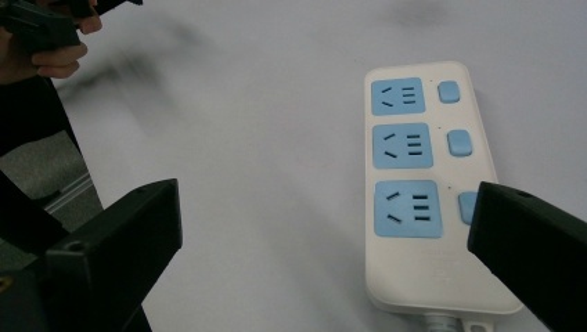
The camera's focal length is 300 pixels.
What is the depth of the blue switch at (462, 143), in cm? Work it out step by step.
Real size ≈ 1.2 cm
Edges: (449, 143), (471, 143)
Apparent size = 471 − 449 = 22 px
Depth = focal length × real size / apparent size = 300 × 1.2 / 22 = 16.4 cm
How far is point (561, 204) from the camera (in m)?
0.173
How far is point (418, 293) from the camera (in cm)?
14.1
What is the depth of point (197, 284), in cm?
20.3
